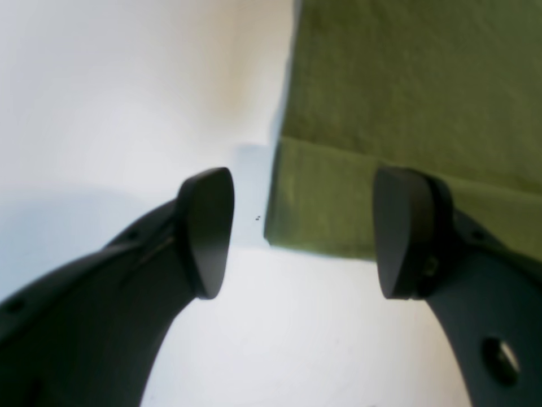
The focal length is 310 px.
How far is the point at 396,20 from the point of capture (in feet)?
0.625

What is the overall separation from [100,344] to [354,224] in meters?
0.137

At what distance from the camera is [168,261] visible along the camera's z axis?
0.271ft

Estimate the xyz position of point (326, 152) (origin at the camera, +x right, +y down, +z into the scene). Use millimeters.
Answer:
(32, -29, 177)

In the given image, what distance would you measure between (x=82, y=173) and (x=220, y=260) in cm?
10.2

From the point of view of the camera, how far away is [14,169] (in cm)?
16.3

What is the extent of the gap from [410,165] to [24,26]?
0.725ft

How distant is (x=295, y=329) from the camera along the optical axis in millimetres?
167

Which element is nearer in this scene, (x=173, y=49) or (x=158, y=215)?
(x=158, y=215)

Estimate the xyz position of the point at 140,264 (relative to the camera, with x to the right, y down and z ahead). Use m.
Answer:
(-0.029, 0.014, 0.074)

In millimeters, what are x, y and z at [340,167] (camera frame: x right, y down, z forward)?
(41, -21, 176)

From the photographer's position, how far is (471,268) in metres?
0.068

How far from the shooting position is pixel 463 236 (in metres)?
0.070

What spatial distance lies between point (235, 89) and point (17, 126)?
10.7 centimetres

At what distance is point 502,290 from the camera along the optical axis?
0.195 feet

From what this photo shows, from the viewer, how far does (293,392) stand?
0.535 ft

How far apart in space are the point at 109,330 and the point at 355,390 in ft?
0.491

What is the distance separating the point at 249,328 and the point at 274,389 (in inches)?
1.39

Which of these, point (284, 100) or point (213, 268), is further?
point (284, 100)

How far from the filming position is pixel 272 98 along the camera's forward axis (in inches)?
7.03

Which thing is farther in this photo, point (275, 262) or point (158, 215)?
point (275, 262)
